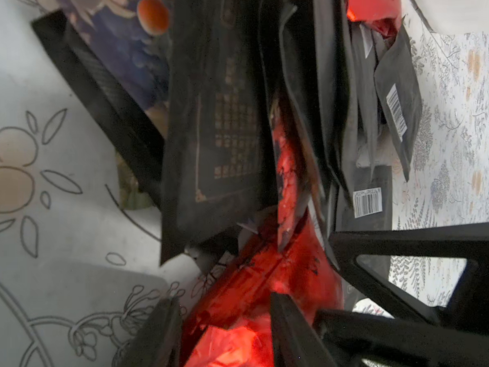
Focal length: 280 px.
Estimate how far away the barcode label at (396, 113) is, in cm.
19.8
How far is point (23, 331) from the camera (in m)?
0.071
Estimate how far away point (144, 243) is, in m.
0.091
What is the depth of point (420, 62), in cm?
24.5
